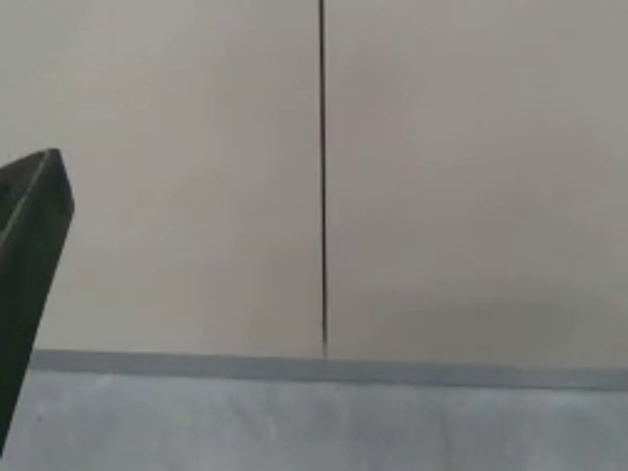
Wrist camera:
Q1. Given point (48,50) and point (453,365), return the one farther from the camera.
A1. Point (453,365)

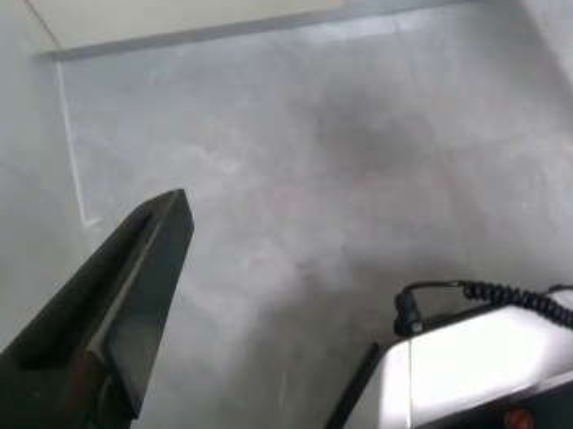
Q2. Given point (217,411) and point (10,234), return the one farther from the camera.
A2. Point (217,411)

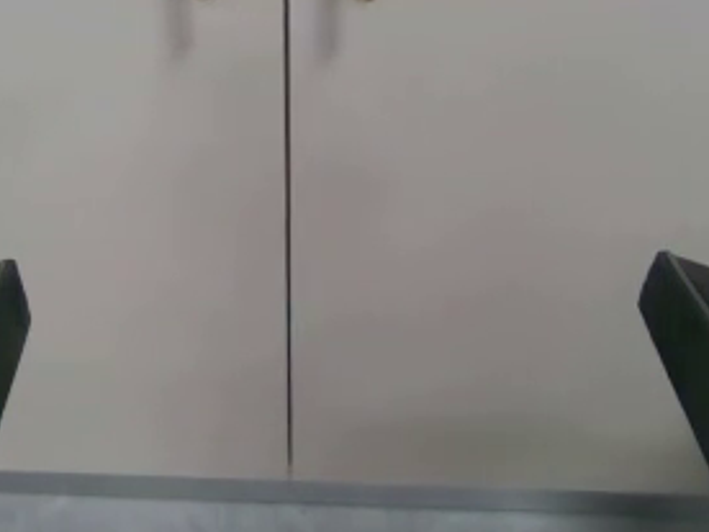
Q3. Given point (232,499) and point (306,304), return the one farther from the camera.
A3. Point (232,499)

